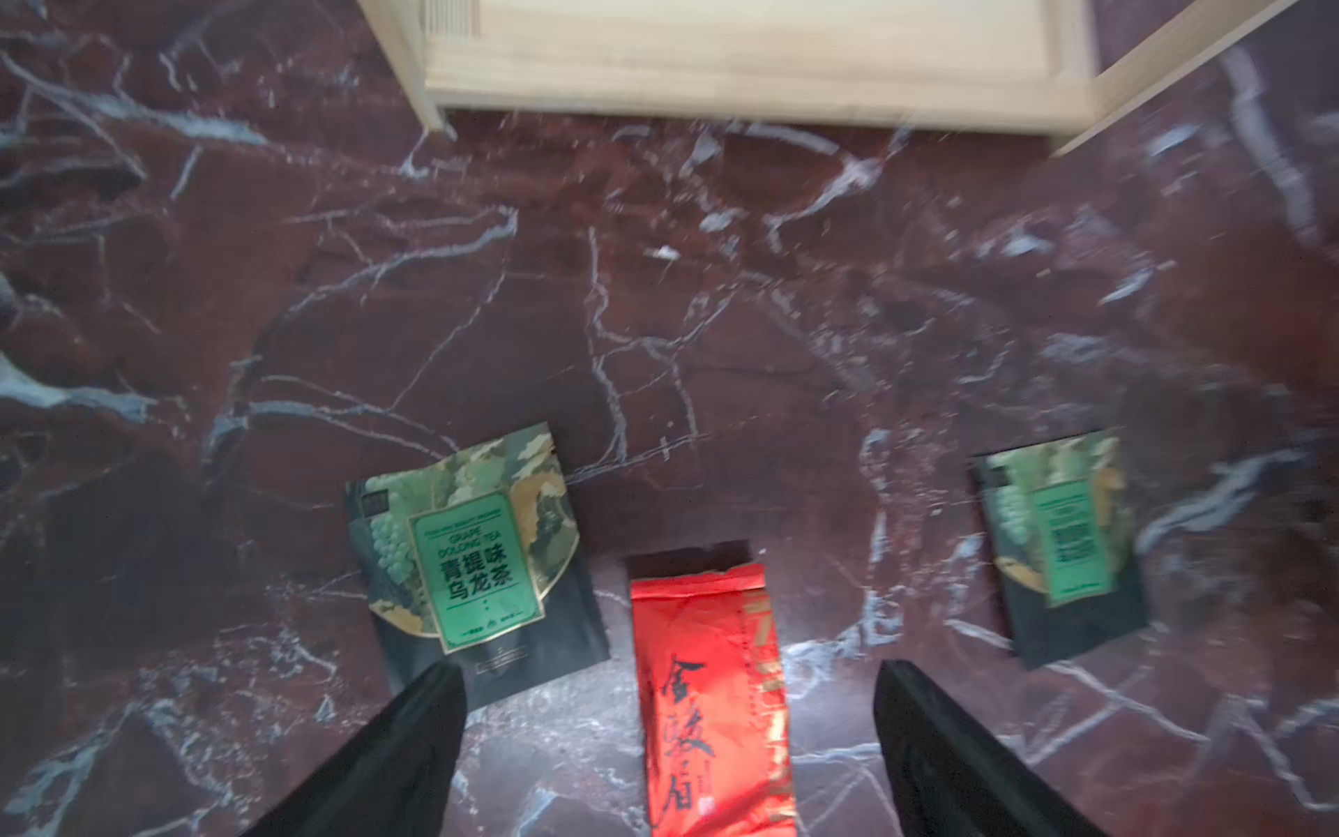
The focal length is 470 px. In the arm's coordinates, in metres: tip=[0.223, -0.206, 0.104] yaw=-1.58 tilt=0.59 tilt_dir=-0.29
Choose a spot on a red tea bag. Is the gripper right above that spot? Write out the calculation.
Red tea bag: at (708, 658)
Going straight down, the gripper lands at: (625, 572)
Offset right in the image ≈ 0.029 m
Offset up in the image ≈ -0.027 m
Image right, in the arm's axes = (cos(yaw), sin(yaw)) = (cos(-1.58), sin(-1.58)) = (-0.009, -1.000)
Image up, in the arm's axes = (-sin(yaw), cos(yaw)) = (1.000, -0.009)
Move = offset right · image right + offset up · image up = 0.029 · (-0.009, -1.000) + (-0.027) · (1.000, -0.009) = (-0.027, -0.029) m
Goal = tip + move = (0.223, -0.206) + (-0.027, -0.029) = (0.196, -0.235) m
Distance to move = √((-0.027)² + (-0.029)²) = 0.040 m
Lined up (within 0.02 m)? 0.040 ≥ 0.02, so no
